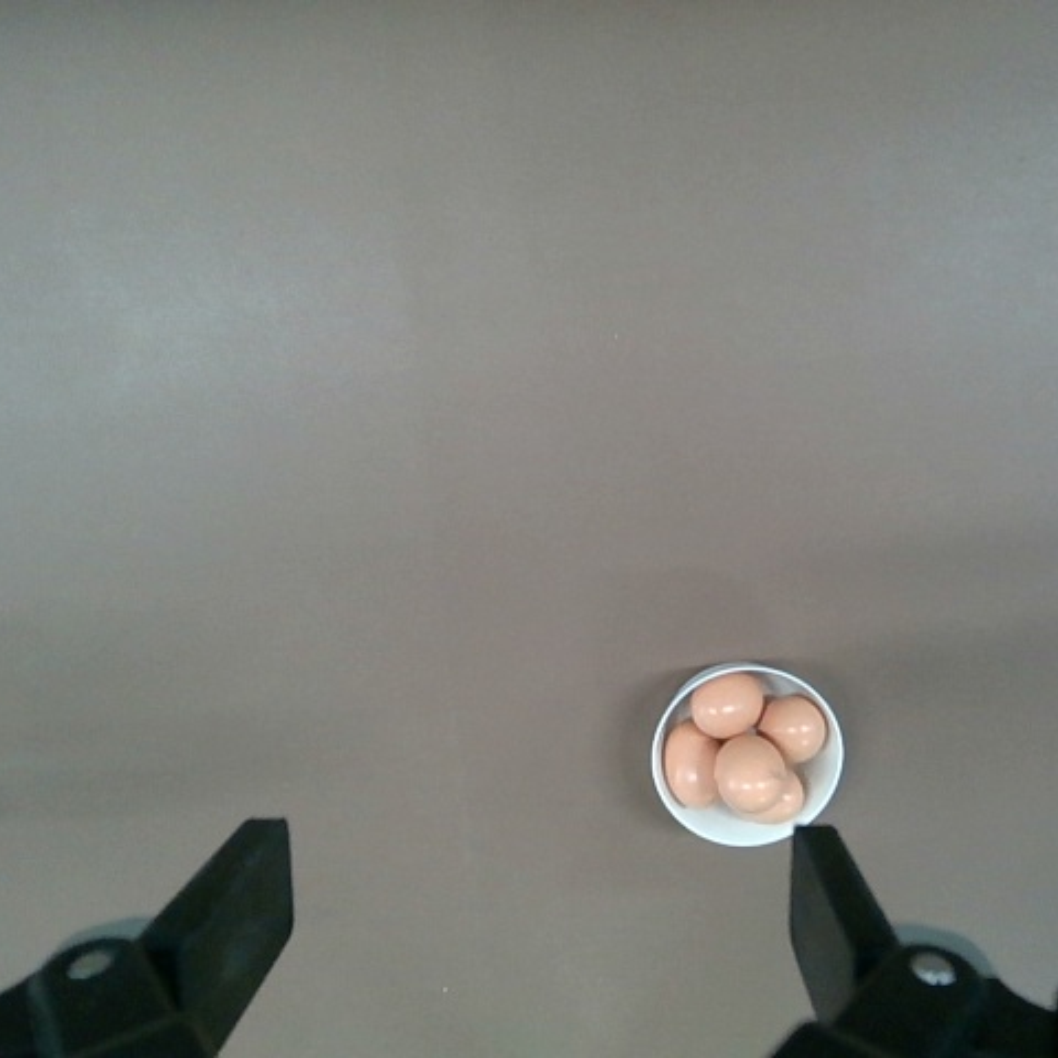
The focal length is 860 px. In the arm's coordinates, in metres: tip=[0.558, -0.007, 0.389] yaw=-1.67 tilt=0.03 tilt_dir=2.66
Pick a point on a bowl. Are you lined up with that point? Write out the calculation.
Bowl: pixel (719, 825)
Going straight down, the gripper lands at: (588, 540)
Gap right in the image ~ 0.081 m
Gap up in the image ~ -0.178 m
Image right, in the arm's axes = (cos(yaw), sin(yaw)) = (cos(-1.67), sin(-1.67)) = (-0.099, -0.995)
Image up, in the arm's axes = (-sin(yaw), cos(yaw)) = (0.995, -0.099)
Move = gap right * image right + gap up * image up = 0.081 * (-0.099, -0.995) + (-0.178) * (0.995, -0.099) = (-0.185, -0.063) m
Goal = tip + move = (0.558, -0.007) + (-0.185, -0.063) = (0.373, -0.070) m
Length of the move = sqrt((-0.185)**2 + (-0.063)**2) = 0.195 m
Lined up (within 0.02 m)? 0.195 >= 0.02, so no
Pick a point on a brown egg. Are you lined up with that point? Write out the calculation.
Brown egg: pixel (728, 704)
Going straight down, the gripper lands at: (588, 540)
Gap right in the image ~ 0.085 m
Gap up in the image ~ -0.095 m
Image right, in the arm's axes = (cos(yaw), sin(yaw)) = (cos(-1.67), sin(-1.67)) = (-0.099, -0.995)
Image up, in the arm's axes = (-sin(yaw), cos(yaw)) = (0.995, -0.099)
Move = gap right * image right + gap up * image up = 0.085 * (-0.099, -0.995) + (-0.095) * (0.995, -0.099) = (-0.103, -0.075) m
Goal = tip + move = (0.558, -0.007) + (-0.103, -0.075) = (0.455, -0.082) m
Length of the move = sqrt((-0.103)**2 + (-0.075)**2) = 0.127 m
Lined up (within 0.02 m)? 0.127 >= 0.02, so no
